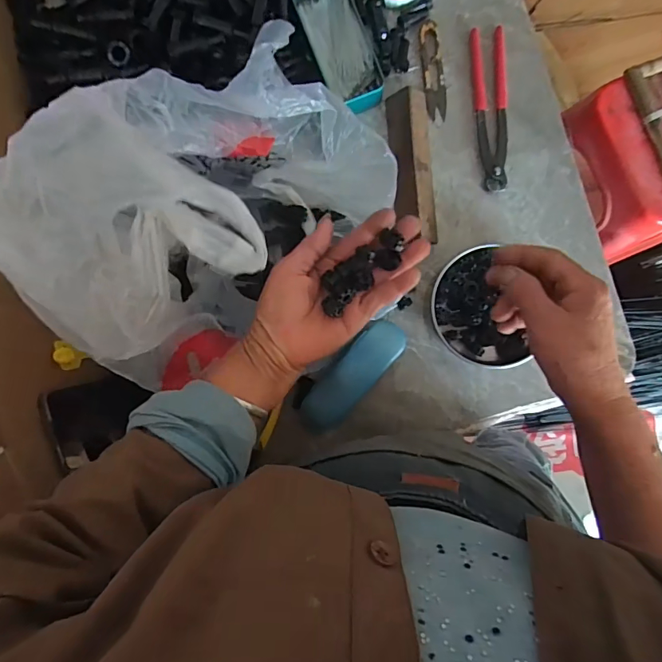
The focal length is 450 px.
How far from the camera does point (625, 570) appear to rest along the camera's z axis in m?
0.200

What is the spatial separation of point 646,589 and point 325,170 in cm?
36.8

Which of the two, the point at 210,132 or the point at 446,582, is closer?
the point at 446,582

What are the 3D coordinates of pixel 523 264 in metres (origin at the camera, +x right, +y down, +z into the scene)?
(0.154, -0.053, 0.356)

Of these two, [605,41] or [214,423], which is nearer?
[214,423]

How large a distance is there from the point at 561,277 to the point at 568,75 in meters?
1.406

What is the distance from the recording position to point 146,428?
312 millimetres

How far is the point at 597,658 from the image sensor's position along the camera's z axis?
163 millimetres

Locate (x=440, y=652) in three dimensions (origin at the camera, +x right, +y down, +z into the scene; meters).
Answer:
(0.041, 0.121, 0.168)

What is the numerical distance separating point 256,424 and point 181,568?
0.178 m

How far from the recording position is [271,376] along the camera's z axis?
1.164 feet

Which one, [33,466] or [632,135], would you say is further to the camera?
[632,135]

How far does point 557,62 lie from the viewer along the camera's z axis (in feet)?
4.526

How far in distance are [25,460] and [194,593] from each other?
0.293m

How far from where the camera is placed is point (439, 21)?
559 millimetres

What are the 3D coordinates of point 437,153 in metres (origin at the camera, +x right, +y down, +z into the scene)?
(0.133, -0.222, 0.557)

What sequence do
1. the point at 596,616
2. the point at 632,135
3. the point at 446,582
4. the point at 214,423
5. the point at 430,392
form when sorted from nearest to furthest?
the point at 596,616 < the point at 446,582 < the point at 214,423 < the point at 430,392 < the point at 632,135

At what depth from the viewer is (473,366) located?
54.4 cm

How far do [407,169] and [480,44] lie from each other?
18.1 centimetres

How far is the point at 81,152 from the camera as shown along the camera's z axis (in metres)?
0.184

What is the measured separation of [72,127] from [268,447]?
435 mm

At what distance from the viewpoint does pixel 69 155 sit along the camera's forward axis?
0.182 metres

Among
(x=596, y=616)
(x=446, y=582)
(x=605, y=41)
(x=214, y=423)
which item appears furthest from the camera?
(x=605, y=41)
